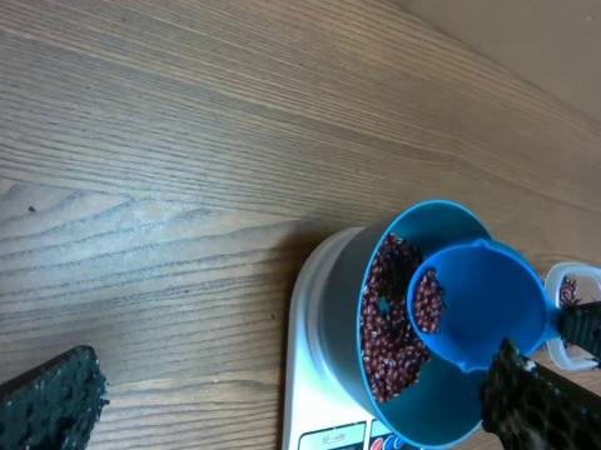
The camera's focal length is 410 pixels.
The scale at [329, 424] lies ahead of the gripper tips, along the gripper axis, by 14.4 cm.
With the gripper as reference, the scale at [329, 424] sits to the right.
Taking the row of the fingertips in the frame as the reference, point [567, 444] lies below it.
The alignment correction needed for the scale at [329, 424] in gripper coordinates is 2.2 cm to the right and 20.5 cm down.
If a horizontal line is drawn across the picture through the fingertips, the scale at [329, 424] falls below it.
